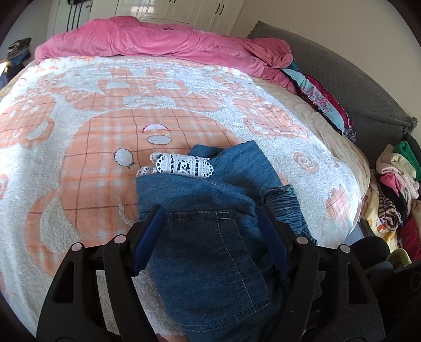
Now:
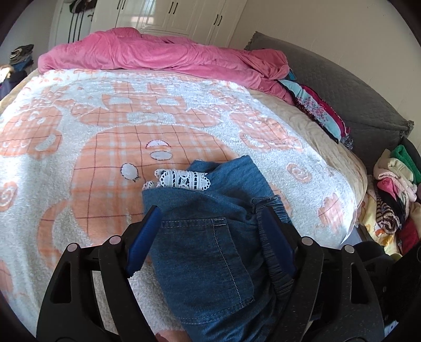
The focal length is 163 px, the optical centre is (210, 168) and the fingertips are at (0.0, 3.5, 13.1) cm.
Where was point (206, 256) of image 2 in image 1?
[210, 254]
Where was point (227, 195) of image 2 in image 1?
[233, 183]
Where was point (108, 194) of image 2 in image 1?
[100, 182]
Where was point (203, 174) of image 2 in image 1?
[205, 159]
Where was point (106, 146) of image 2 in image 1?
[100, 130]
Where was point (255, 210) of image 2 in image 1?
[265, 201]
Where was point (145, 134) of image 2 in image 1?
[143, 118]
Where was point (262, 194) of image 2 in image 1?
[270, 182]
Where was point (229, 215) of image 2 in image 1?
[236, 207]
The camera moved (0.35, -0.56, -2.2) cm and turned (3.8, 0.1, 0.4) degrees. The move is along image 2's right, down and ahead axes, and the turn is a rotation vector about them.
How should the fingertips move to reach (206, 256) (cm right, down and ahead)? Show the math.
Same point in image 1: (210, 254)
Lens distortion: too large to triangulate
Depth by eye ≈ 12.1 cm
Right of the camera ≈ -0.4 cm
Down from the camera ≈ 7.4 cm
From the fingertips = (right, down, depth) - fingertips = (-0.4, 7.4, 12.1) - (0.0, 3.5, 13.1) = (-0.4, 3.9, -1.0) cm
Is that point where the fingertips would close? no
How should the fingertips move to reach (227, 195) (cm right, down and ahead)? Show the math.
Same point in image 1: (233, 183)
Lens distortion: small
Corrected for the turn = (233, 183) rotated by (-3.8, -0.1, -0.4) degrees = (233, 194)
Parallax in x = 233 - 227 = 6 px, too small to triangulate
Depth by eye ≈ 20.9 cm
Right of the camera = (x - centre x) × depth / focal length = (227 - 210) × 20.9 / 163 = 2.2 cm
Down from the camera = (y - centre y) × depth / focal length = (195 - 168) × 20.9 / 163 = 3.5 cm
From the fingertips = (right, down, depth) - fingertips = (2.2, 3.5, 20.9) - (0.0, 3.5, 13.1) = (2.2, 0.0, 7.8) cm
Is that point where the fingertips would close? no
